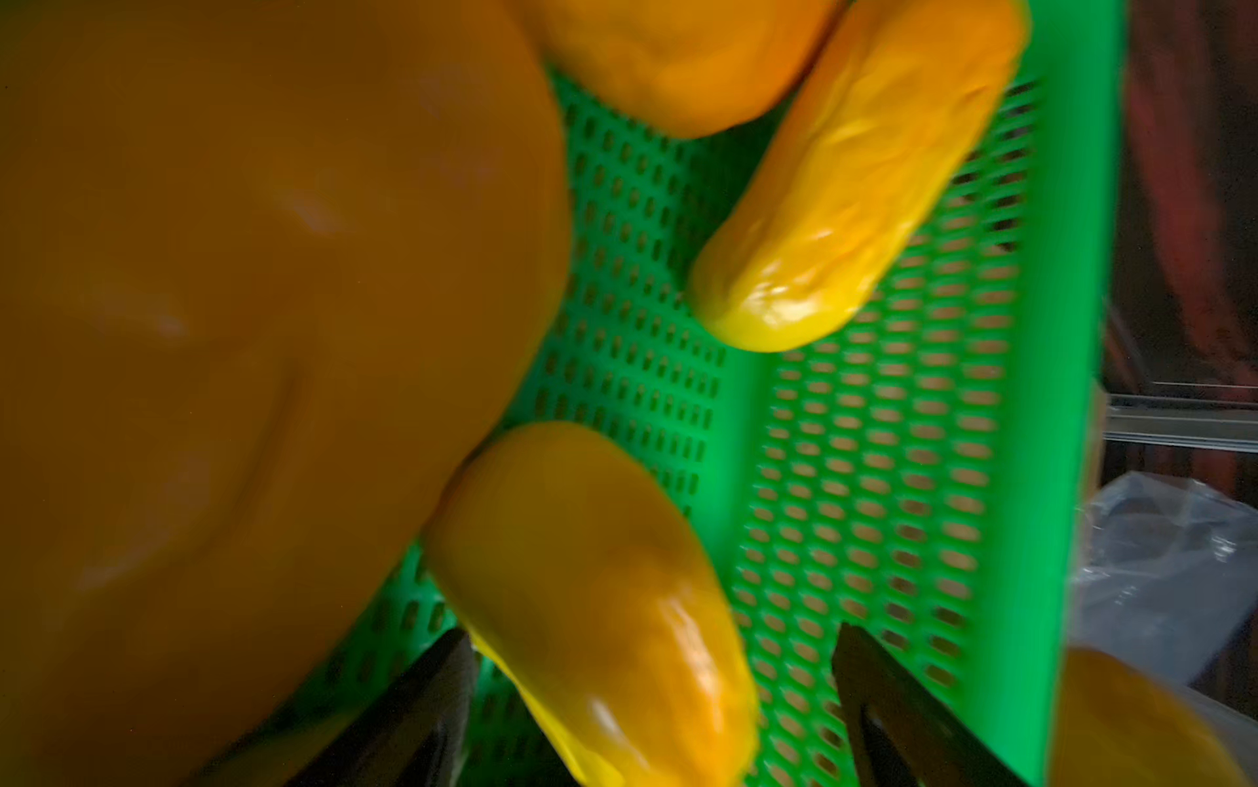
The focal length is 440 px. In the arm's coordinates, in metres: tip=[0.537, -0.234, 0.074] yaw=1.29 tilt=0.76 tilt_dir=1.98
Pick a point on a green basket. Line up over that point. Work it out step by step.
Green basket: at (867, 465)
Spot straight below the gripper: (548, 571)
Offset right in the picture ~ 0.092 m
Offset up in the picture ~ 0.028 m
Picture right, in the arm's axes = (cos(yaw), sin(yaw)) = (cos(1.29), sin(1.29)) = (0.277, 0.961)
Picture up, in the arm's axes = (-sin(yaw), cos(yaw)) = (-0.961, 0.277)
Move = offset right * picture right + offset up * picture up = 0.092 * (0.277, 0.961) + 0.028 * (-0.961, 0.277) = (-0.001, 0.096) m
New position = tip + move = (0.537, -0.234) + (-0.001, 0.096) = (0.536, -0.138) m
Distance to move = sqrt((-0.001)**2 + 0.096**2) = 0.096 m
Lined up already (within 0.02 m)? 0.096 >= 0.02, so no
